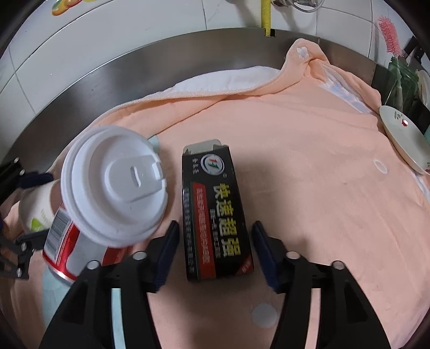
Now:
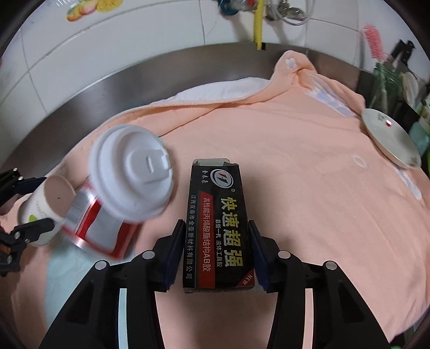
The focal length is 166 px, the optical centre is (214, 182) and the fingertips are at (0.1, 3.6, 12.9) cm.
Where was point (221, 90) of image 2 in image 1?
[226, 80]
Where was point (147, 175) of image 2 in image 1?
[132, 191]
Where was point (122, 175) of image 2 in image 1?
[100, 193]
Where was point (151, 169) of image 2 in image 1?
[138, 182]
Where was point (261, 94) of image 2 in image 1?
[272, 84]
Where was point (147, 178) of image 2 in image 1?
[133, 194]
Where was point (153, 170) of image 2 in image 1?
[140, 183]
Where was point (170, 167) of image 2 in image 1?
[162, 177]
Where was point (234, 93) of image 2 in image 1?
[241, 83]
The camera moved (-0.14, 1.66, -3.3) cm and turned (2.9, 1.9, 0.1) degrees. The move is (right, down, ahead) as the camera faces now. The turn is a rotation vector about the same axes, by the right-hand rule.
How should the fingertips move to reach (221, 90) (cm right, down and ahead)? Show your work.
Same point in image 1: (226, 80)
Lens distortion: too large to triangulate
Depth ~ 24.8 cm
Right of the camera ~ 1.2 cm
Down from the camera ~ -15.5 cm
Offset = (right, down, depth) - fingertips = (1.2, -15.5, 24.8) - (0.1, 3.6, 12.9) = (1.1, -19.1, 11.9) cm
Would closing now pinch that exact spot? no
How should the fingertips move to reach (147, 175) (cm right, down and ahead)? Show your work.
Same point in image 1: (132, 191)
Lens distortion: small
Corrected for the turn = (132, 191) rotated by (-2.9, -1.9, -0.1) degrees = (125, 200)
Parallax in y = 200 - 175 = 25 px
Pixels from centre = 200 - 182 = 18 px
Depth = (focal length * move down - pixels from centre * move ahead) / parallax = (166 * 1.66 - 18 * (-3.3)) / 25 = (275.56 - (-59.4)) / 25 = 334.96 / 25 = 13.4 cm
Right of the camera ~ -5.7 cm
Down from the camera ~ -0.6 cm
Offset = (right, down, depth) - fingertips = (-5.7, -0.6, 13.4) - (0.1, 3.6, 12.9) = (-5.8, -4.2, 0.5) cm
Would closing now pinch that exact spot? no
